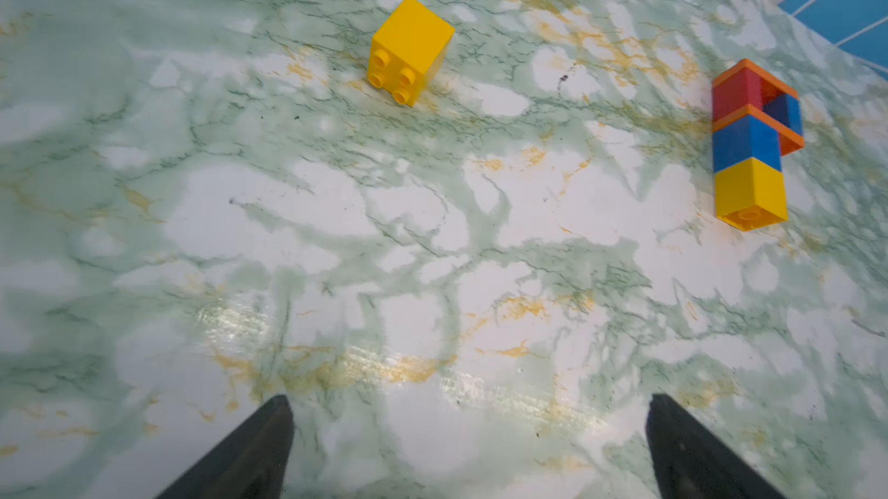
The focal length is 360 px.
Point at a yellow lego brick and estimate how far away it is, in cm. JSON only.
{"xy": [410, 40], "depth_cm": 19.9}
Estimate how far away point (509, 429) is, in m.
0.18
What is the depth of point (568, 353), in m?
0.21
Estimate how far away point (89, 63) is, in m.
0.17
